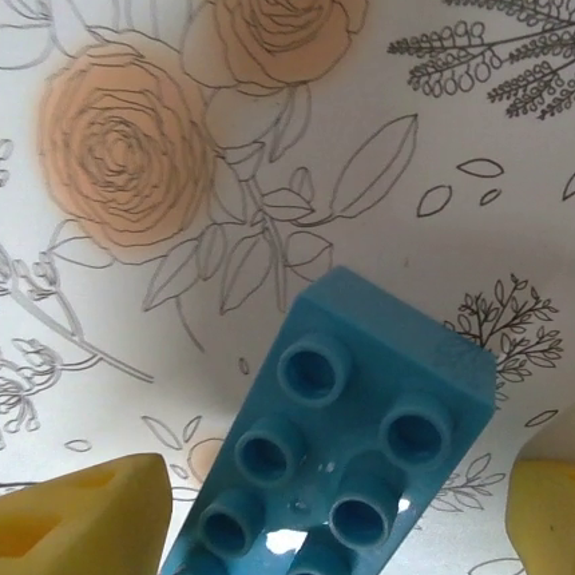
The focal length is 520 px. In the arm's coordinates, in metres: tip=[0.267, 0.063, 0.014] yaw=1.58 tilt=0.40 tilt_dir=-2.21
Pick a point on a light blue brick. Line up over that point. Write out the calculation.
Light blue brick: pixel (333, 464)
Where the gripper would land: (343, 475)
Gap right in the image ≈ 0.004 m
Gap up in the image ≈ 0.011 m
Image right, in the arm's axes = (cos(yaw), sin(yaw)) = (cos(1.58), sin(1.58)) = (-0.009, 1.000)
Image up, in the arm's axes = (-sin(yaw), cos(yaw)) = (-1.000, -0.009)
Move = gap right · image right + gap up · image up = 0.004 · (-0.009, 1.000) + 0.011 · (-1.000, -0.009) = (-0.011, 0.004) m
Target = tip + move = (0.267, 0.063) + (-0.011, 0.004) = (0.256, 0.067) m
Length of the move = √((-0.011)² + 0.004²) = 0.012 m
Lined up to begin with (within 0.02 m)? 0.012 < 0.02, so yes
